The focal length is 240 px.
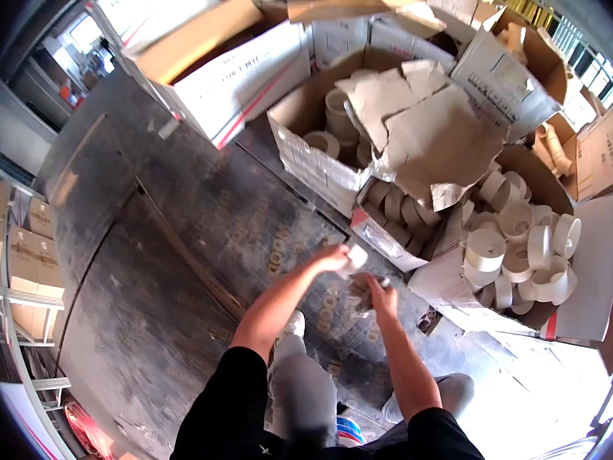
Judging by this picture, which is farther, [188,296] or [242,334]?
[188,296]

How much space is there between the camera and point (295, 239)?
897 millimetres

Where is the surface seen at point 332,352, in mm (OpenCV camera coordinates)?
(91, 445, 766)

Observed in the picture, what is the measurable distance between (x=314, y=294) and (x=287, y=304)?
41.1 cm

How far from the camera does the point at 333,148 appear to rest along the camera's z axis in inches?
32.85

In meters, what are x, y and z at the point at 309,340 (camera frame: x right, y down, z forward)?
(0.009, 0.403, 0.791)

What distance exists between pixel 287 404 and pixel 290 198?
0.75 meters

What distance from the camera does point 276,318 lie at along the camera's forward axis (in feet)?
1.35

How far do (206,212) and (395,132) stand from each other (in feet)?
2.63

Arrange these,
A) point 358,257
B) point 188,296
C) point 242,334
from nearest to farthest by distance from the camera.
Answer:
point 242,334 < point 358,257 < point 188,296

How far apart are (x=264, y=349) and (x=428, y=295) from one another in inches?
22.49

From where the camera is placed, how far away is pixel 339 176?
24.33 inches

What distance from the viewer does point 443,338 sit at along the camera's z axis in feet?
2.34

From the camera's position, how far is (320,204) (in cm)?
93.0

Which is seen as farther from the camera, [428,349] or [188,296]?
[188,296]

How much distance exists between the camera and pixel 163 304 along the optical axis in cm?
86.2

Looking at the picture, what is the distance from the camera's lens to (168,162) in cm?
104.9

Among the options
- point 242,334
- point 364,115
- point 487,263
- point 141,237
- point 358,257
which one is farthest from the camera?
point 141,237

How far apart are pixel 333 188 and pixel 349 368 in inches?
25.24

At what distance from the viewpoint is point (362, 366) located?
2.416 feet

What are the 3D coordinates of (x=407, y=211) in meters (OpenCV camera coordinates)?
(0.314, -0.056, 0.681)

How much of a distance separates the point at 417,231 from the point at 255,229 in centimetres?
60.0

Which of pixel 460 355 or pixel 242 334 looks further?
pixel 460 355
